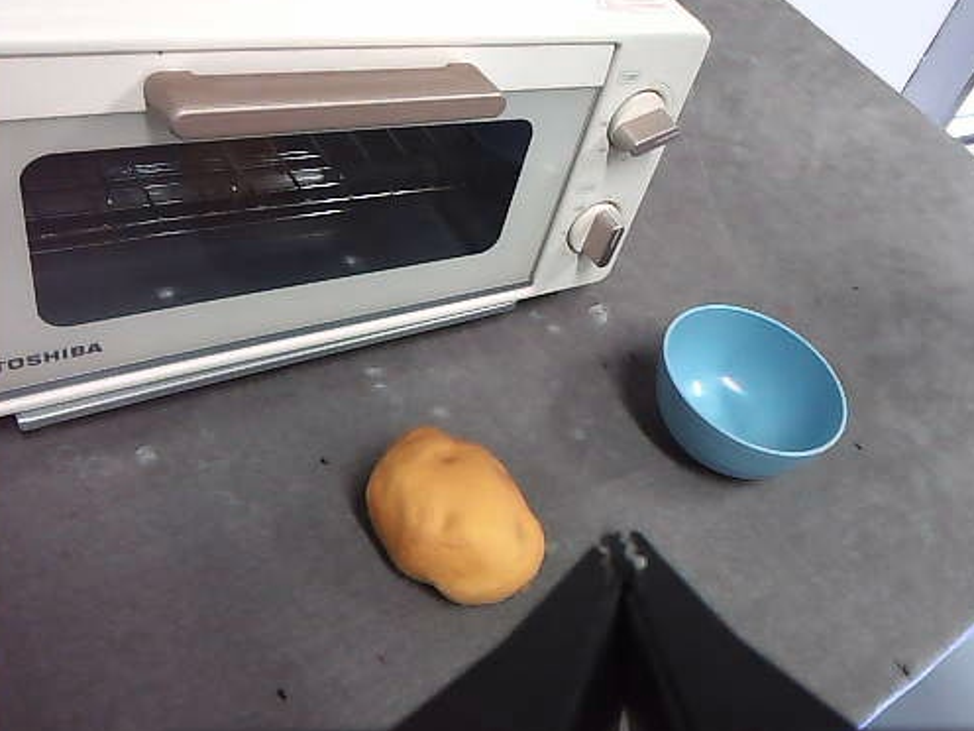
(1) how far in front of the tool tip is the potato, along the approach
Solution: ~0.245m
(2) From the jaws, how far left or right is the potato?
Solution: Left: 0.075m
